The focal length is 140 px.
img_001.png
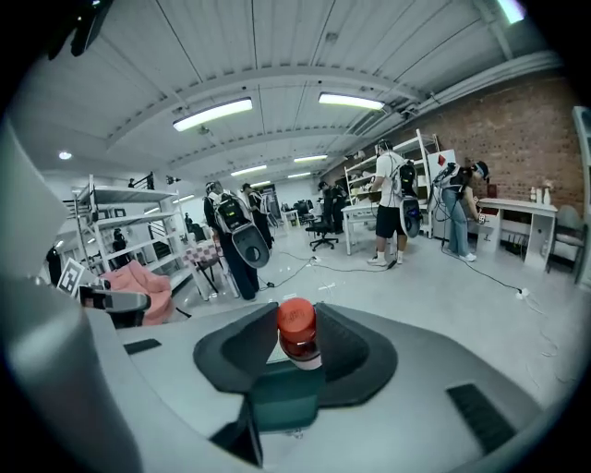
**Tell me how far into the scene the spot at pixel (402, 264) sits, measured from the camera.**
1.7 metres

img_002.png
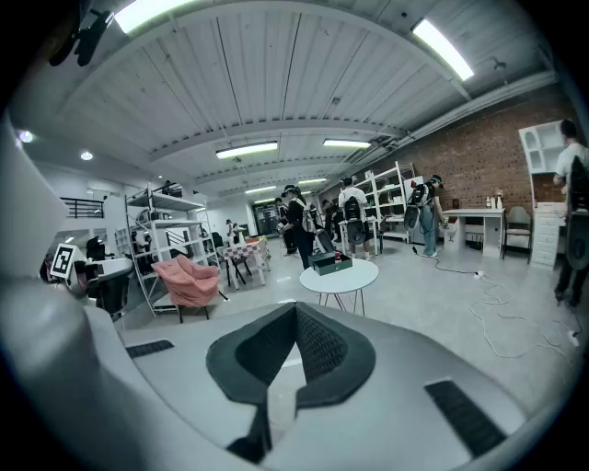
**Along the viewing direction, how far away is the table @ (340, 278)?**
0.8 metres

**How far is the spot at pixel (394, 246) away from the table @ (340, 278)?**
3.1 metres

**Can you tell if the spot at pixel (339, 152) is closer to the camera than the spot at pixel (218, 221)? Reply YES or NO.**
YES

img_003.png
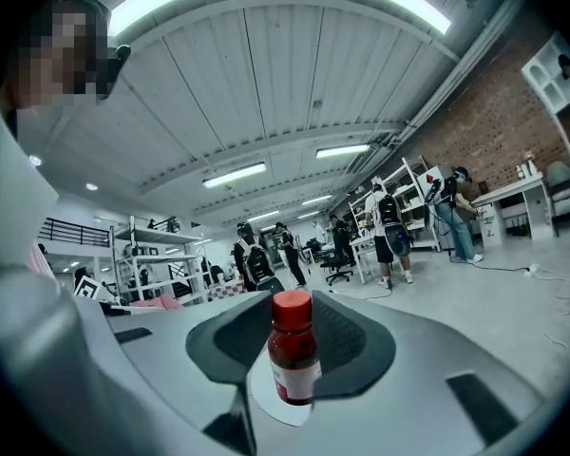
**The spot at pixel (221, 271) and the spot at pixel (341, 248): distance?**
3.5 metres

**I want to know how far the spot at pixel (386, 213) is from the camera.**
1.7 metres

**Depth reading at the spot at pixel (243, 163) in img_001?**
4.4 metres

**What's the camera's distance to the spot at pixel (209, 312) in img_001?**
1.5 metres

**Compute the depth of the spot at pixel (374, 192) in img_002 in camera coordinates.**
3.8 metres

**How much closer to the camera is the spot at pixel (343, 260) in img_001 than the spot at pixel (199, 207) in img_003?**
1.9 metres

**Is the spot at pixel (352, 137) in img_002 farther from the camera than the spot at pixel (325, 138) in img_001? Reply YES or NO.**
NO

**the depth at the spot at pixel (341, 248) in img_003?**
3.0 metres

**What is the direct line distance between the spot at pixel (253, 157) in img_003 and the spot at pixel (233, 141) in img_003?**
0.6 metres

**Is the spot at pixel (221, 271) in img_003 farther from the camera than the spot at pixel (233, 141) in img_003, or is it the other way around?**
the spot at pixel (221, 271) in img_003

